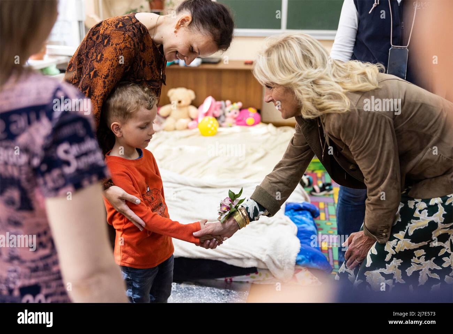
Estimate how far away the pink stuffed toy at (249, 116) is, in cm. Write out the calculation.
Edge pixels: (235, 118), (261, 118)
True size: about 24.5 cm
Size in the image = 261 - 235 = 26 px
Focal length: about 450 px
Depth = focal length * true size / size in the image = 450 * 24.5 / 26 = 424.0 cm
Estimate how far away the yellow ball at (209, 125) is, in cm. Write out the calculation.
Edge pixels: (197, 126), (218, 126)
True size: about 19.0 cm
Size in the image = 218 - 197 = 21 px
Depth = focal length * true size / size in the image = 450 * 19.0 / 21 = 407.1 cm
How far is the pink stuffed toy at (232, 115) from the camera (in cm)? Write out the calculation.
Edge pixels: (229, 99), (225, 127)
True size: about 26.6 cm
Size in the image = sqrt((229 - 225)^2 + (127 - 99)^2) = 28 px
Depth = focal length * true size / size in the image = 450 * 26.6 / 28 = 427.5 cm
